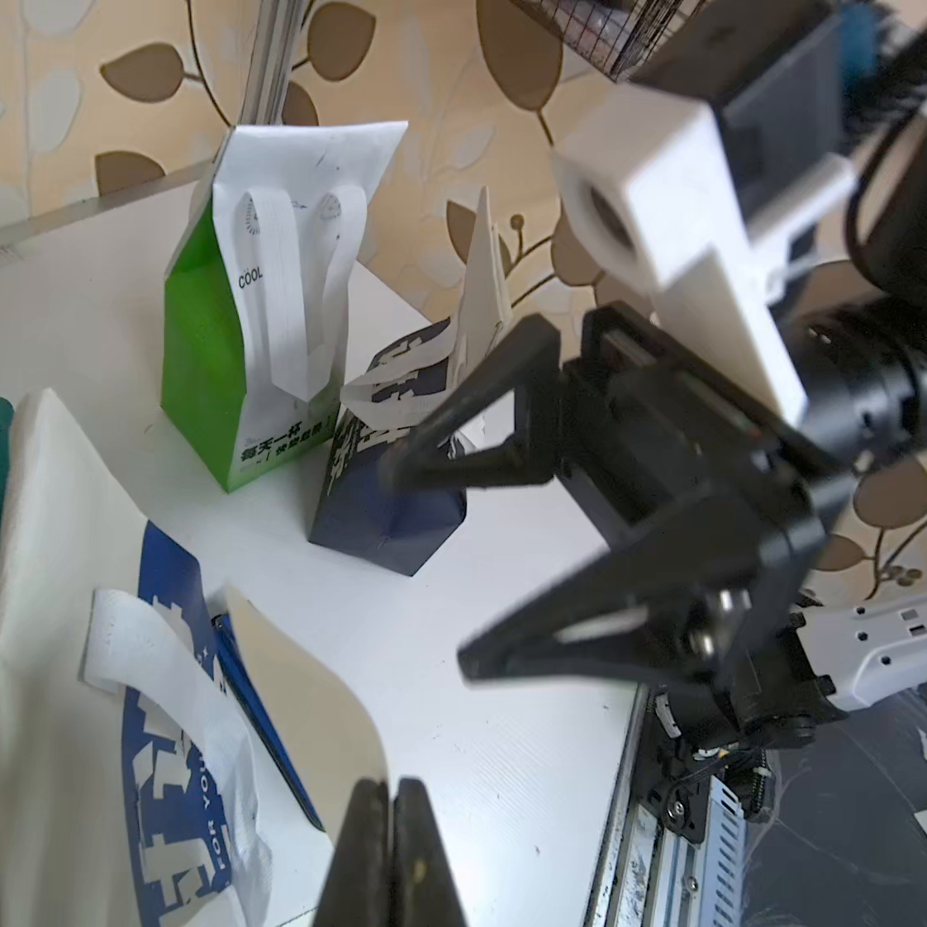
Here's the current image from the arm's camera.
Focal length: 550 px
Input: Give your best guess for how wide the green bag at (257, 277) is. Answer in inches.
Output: 4.8 inches
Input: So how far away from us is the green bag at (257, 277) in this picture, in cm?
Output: 32.7 centimetres
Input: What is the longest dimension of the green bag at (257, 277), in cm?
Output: 25.0 centimetres
